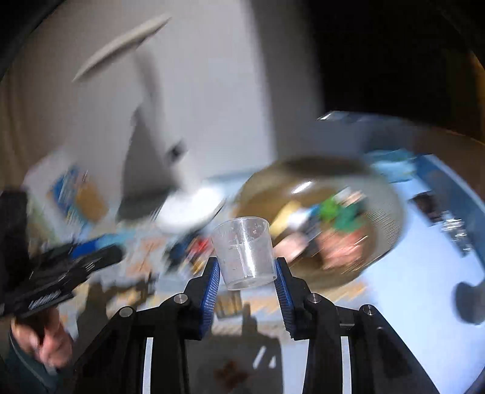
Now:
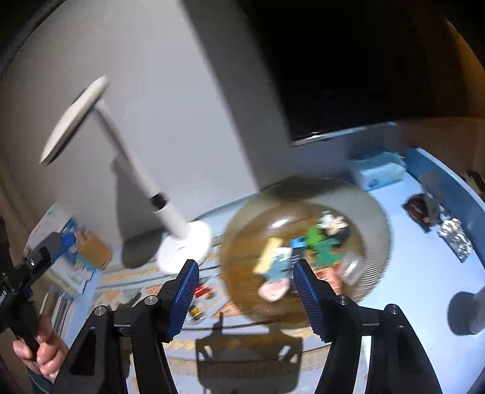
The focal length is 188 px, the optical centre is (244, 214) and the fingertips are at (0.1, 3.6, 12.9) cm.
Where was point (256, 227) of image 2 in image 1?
[274, 191]
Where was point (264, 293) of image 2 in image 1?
[280, 250]
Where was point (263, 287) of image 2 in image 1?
[279, 244]
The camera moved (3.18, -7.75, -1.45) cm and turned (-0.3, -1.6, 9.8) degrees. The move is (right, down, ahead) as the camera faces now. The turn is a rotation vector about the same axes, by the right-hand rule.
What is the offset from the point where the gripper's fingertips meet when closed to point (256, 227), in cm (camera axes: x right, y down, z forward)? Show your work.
Same point in image 1: (274, 191)
Lens distortion: small
With the camera's turn undone = (274, 191) rotated by (0.3, 1.6, -9.8) degrees = (275, 185)
Shift in y = 185 − 227 = -42 px
Pixels from centre = 185 − 214 = -29 px
Depth = (focal length × move down − pixels from centre × move ahead) / shift = (188 × (-7.75) − (-29) × (-1.45)) / (-42) = (-1457 − 42.05) / (-42) = -1499.05 / (-42) = 35.7 cm
Right of the camera = (x − centre x) × depth / focal length = (256 − 244) × 35.7 / 188 = 2.3 cm
Down from the camera = (y − centre y) × depth / focal length = (227 − 214) × 35.7 / 188 = 2.5 cm
From the fingertips = (right, down, depth) − fingertips = (2.3, 2.5, 35.7) − (0.1, 3.6, 12.9) = (2.2, -1.1, 22.8) cm
Is that point where the fingertips would close? no
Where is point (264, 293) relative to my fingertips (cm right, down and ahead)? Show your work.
Same point in image 1: (280, 250)
Lens distortion: too large to triangulate
Estimated depth ≈ 26.0 cm
Right of the camera ≈ 2.9 cm
Down from the camera ≈ 11.6 cm
From the fingertips = (right, down, depth) − fingertips = (2.9, 11.6, 26.0) − (0.1, 3.6, 12.9) = (2.8, 8.0, 13.1) cm
Is that point where the fingertips would close? no
